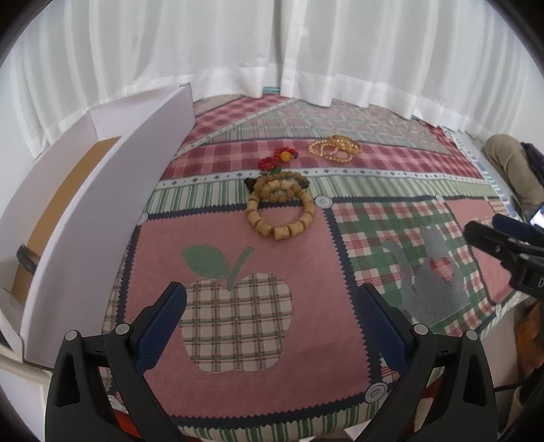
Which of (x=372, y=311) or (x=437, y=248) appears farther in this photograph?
(x=437, y=248)

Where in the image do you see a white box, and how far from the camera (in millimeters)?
(101,204), 166 millimeters

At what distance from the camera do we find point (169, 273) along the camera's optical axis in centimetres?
20.2

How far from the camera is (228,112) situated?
17.51 inches

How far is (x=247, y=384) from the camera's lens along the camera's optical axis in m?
0.140

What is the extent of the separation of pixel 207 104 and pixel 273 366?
0.577 m

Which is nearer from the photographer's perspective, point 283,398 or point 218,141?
point 283,398

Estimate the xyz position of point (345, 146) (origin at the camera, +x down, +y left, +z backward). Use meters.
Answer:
(-0.145, -0.139, -0.352)

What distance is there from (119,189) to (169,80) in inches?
18.09

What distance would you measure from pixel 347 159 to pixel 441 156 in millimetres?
341

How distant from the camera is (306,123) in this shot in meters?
0.417

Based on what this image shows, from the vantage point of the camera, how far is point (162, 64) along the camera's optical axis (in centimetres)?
40.6

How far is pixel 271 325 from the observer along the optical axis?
176 millimetres

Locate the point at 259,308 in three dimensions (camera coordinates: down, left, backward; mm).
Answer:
(78, 10, -186)

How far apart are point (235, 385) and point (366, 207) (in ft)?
0.862

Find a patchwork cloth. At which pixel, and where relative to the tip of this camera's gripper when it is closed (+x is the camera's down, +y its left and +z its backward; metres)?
(238, 402), offset (0.114, 0.026, 0.002)

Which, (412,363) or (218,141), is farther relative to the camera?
(218,141)

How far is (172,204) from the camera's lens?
10.30 inches

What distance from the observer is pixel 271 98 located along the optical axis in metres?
0.514
